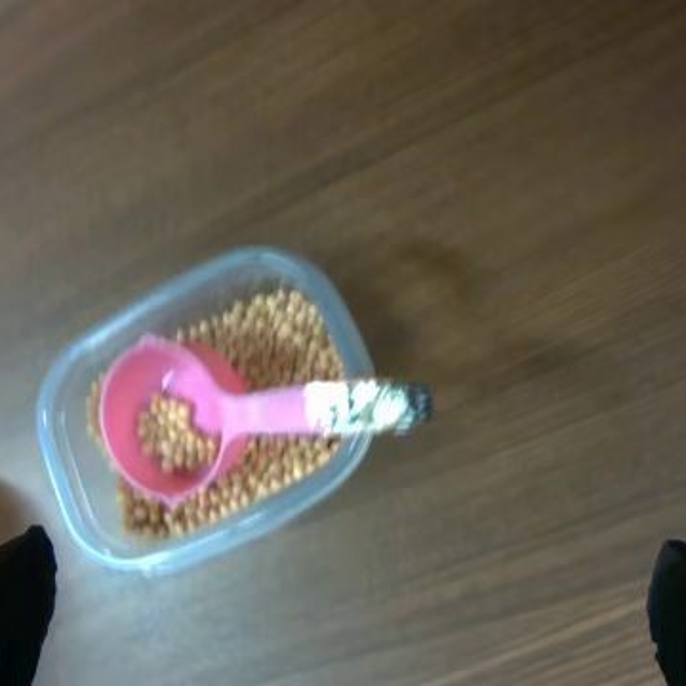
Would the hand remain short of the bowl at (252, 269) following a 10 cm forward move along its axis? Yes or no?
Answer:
yes
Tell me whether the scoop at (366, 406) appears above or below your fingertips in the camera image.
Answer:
In the camera image, the scoop at (366, 406) is above the fingertips.
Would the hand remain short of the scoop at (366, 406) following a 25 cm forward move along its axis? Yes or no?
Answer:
no
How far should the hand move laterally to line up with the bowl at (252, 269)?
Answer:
For the bowl at (252, 269): 4.8 cm to the left.
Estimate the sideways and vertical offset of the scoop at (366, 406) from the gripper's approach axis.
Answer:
To line the gripper up with the scoop at (366, 406) in its own frame, it should move 0.4 cm to the right and 5.6 cm down.
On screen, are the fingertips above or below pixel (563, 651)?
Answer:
In the picture, the fingertips are above pixel (563, 651).
